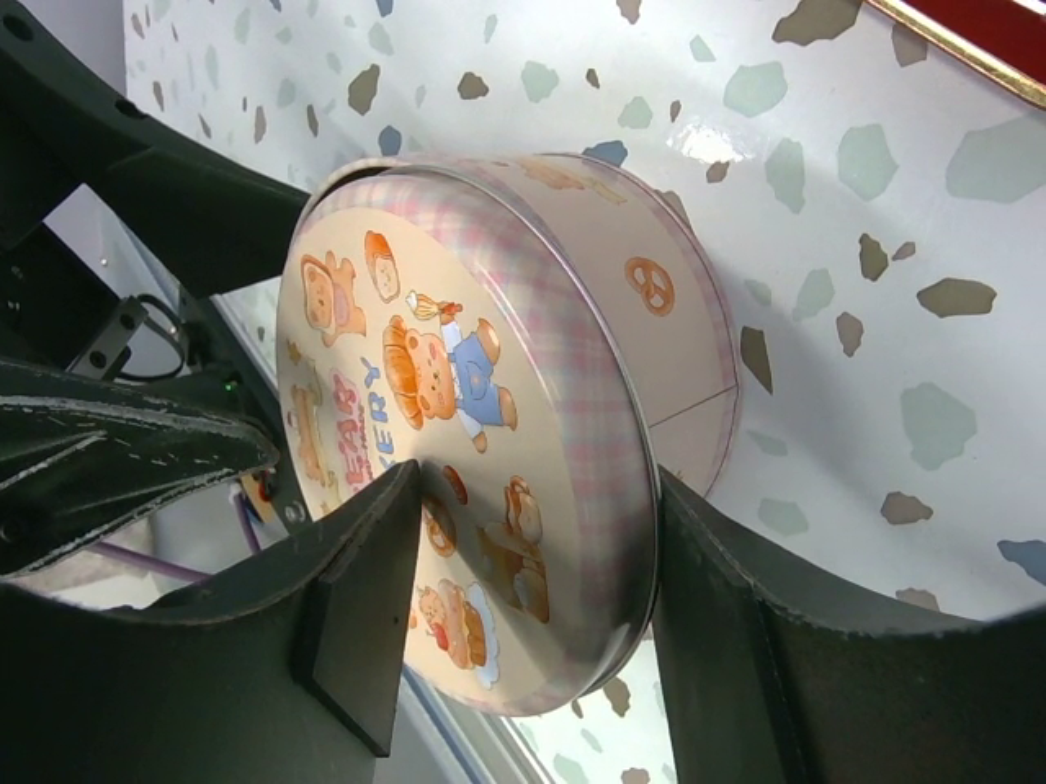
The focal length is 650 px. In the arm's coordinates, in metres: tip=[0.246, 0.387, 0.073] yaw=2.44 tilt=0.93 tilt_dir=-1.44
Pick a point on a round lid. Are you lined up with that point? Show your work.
Round lid: at (442, 342)
Where the gripper would land, going straight down: (529, 479)
Gap right in the image ~ -0.003 m
Gap up in the image ~ 0.036 m
Image right, in the arm's axes = (cos(yaw), sin(yaw)) = (cos(2.44), sin(2.44)) = (-0.764, 0.645)
Image up, in the arm's axes = (-sin(yaw), cos(yaw)) = (-0.645, -0.764)
Move = gap right * image right + gap up * image up = -0.003 * (-0.764, 0.645) + 0.036 * (-0.645, -0.764) = (-0.021, -0.029) m
New position = tip + move = (0.246, 0.387) + (-0.021, -0.029) = (0.225, 0.358) m
Distance to move = sqrt((-0.021)**2 + (-0.029)**2) = 0.036 m
Lined up (within 0.02 m)? 0.036 >= 0.02, so no
